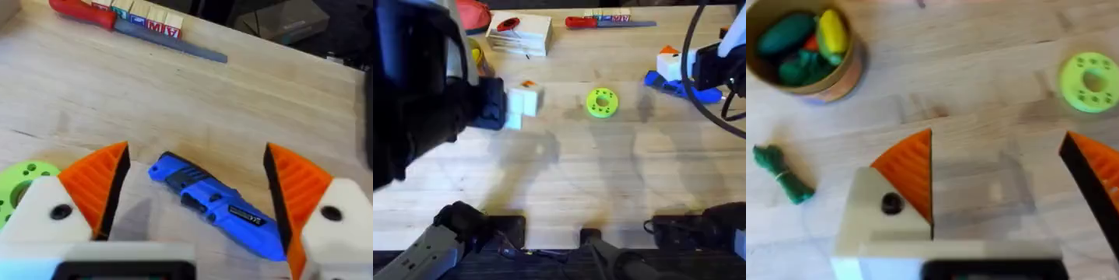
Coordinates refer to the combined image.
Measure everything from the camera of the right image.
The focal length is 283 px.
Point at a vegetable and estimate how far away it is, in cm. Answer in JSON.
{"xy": [781, 172], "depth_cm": 40.8}
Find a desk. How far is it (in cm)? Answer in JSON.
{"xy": [977, 92], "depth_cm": 45.1}
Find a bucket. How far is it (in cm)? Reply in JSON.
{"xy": [799, 47], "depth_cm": 40.6}
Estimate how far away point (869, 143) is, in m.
0.43
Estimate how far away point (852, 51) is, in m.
0.39
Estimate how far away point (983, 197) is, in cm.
40.9
